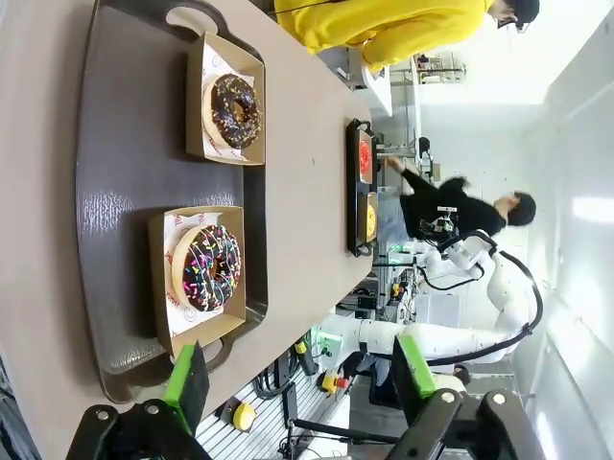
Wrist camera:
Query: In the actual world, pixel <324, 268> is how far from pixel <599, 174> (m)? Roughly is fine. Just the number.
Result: 3.2
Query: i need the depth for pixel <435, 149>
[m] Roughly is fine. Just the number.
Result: 4.5
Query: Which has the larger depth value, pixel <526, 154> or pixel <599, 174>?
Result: pixel <526, 154>
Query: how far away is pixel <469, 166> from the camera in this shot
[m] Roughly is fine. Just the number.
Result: 4.4
